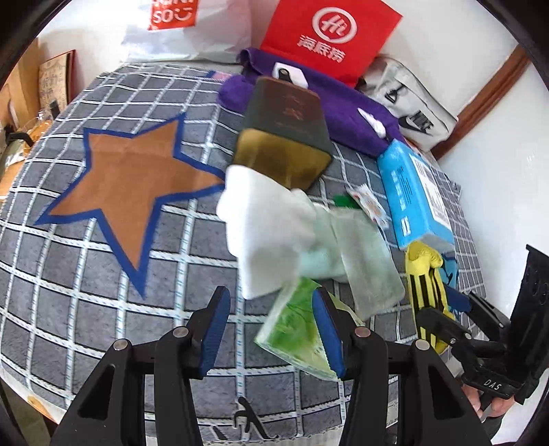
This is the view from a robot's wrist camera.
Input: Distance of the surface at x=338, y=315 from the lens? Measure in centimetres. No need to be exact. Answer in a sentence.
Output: The z-distance from the camera to the surface at x=338, y=315 is 9 cm.
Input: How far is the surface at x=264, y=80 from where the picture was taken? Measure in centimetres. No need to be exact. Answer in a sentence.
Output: From the lens, the surface at x=264, y=80 is about 18 cm away.
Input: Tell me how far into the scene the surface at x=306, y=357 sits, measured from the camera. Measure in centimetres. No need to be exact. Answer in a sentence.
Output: The surface at x=306, y=357 has a depth from the camera of 12 cm.
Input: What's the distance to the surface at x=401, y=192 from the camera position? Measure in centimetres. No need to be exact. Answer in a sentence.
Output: The surface at x=401, y=192 has a depth from the camera of 24 cm.
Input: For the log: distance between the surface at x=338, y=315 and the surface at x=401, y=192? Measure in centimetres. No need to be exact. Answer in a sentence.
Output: Measured point to point, the surface at x=338, y=315 and the surface at x=401, y=192 are 23 cm apart.
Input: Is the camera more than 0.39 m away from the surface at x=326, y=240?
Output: no
